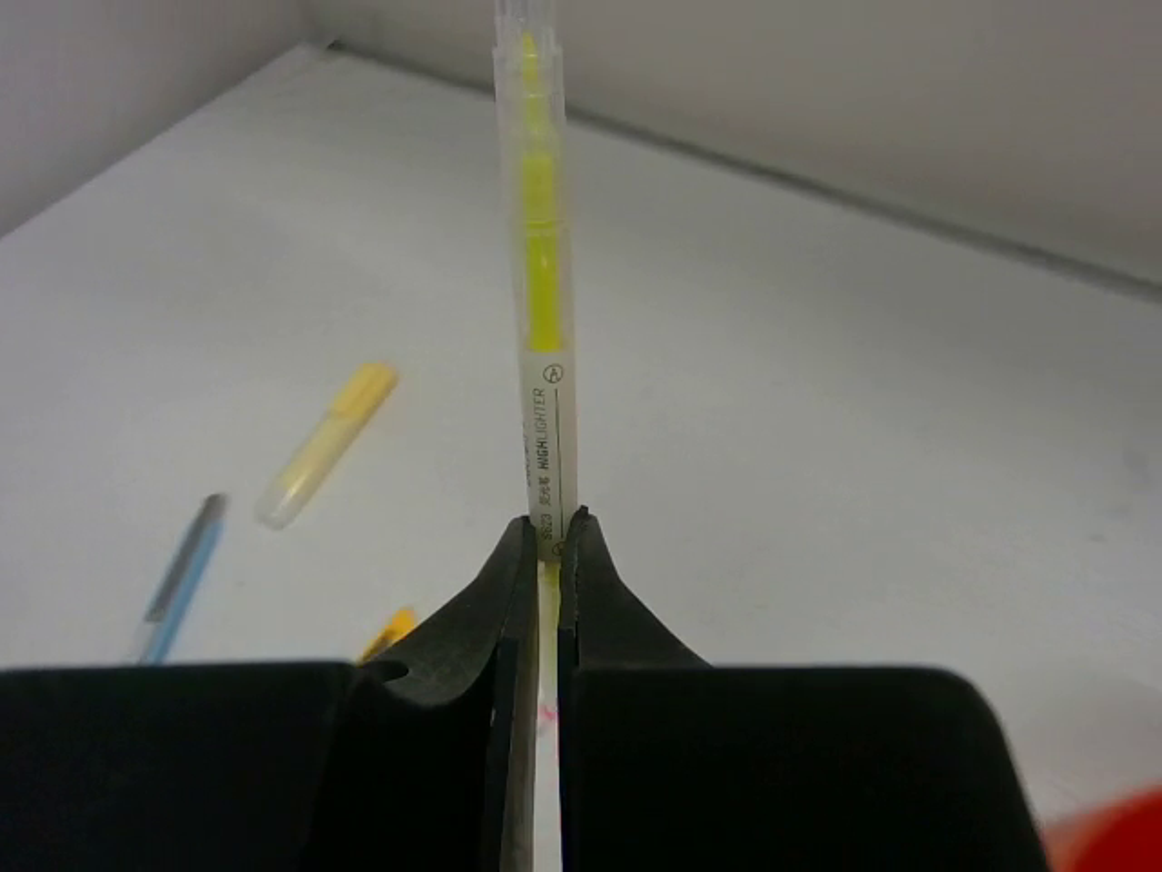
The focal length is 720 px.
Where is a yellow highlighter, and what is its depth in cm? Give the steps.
Location: (353, 407)
Endpoints: (266, 522), (384, 366)
Size in the image = √((384 − 266)² + (522 − 366)²) = 196 px
Real size ≈ 11.9 cm
Distance = focal length × real size / size in the image = 720 × 11.9 / 196 = 43.7 cm
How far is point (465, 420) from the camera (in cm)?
43.8
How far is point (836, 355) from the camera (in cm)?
42.5
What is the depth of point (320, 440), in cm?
43.4
